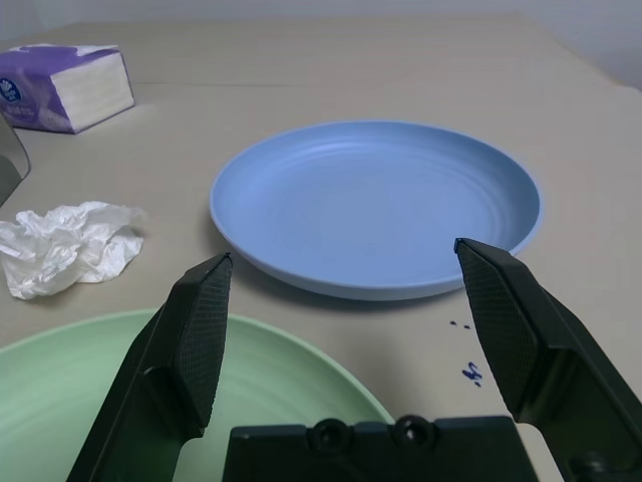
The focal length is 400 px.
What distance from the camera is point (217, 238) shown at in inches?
9.28

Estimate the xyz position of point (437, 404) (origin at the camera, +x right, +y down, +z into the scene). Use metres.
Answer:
(0.045, 0.061, 0.146)

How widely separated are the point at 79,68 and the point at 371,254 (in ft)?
1.195

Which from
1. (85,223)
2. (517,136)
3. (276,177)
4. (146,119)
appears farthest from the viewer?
(146,119)

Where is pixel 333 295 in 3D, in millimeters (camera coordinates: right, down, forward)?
(7, 26, 182)

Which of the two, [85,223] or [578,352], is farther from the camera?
[85,223]

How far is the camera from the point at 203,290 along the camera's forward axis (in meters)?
0.100

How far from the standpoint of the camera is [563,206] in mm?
252

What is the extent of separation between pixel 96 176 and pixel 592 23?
1.092 metres

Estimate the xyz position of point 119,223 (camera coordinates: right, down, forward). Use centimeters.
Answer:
(-11.4, -0.9, 22.6)

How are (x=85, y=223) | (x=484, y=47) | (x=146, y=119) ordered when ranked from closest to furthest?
(x=85, y=223) → (x=146, y=119) → (x=484, y=47)

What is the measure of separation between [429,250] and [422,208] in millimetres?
41

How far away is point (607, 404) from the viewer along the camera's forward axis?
64mm

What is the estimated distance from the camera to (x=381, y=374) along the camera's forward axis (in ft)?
0.515

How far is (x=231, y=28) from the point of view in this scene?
32.47 inches

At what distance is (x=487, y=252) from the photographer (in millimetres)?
108

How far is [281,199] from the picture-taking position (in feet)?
0.856

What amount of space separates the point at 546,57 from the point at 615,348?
524mm

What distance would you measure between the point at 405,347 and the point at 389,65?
1.569 feet

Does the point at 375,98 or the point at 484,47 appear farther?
the point at 484,47

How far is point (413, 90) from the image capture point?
45.1 cm

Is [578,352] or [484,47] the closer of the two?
[578,352]

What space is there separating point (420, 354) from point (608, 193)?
7.80 inches
